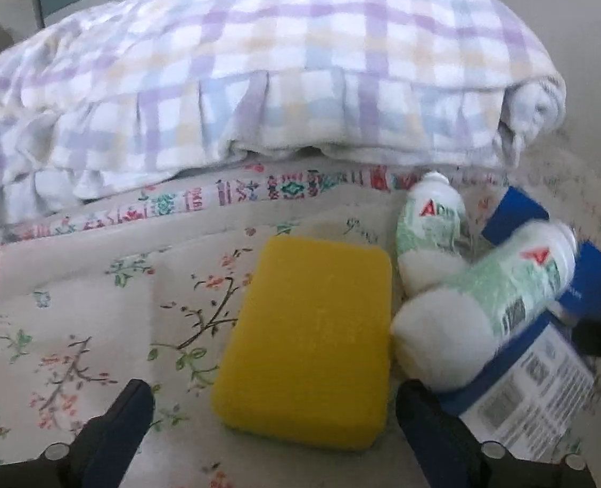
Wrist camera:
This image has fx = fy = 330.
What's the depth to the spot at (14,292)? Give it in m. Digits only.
0.15
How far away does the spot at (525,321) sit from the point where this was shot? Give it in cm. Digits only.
10
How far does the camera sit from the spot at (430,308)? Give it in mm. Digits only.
97
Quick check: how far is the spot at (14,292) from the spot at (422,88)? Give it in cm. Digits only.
30
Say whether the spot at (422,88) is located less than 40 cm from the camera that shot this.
yes
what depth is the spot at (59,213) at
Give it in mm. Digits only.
205
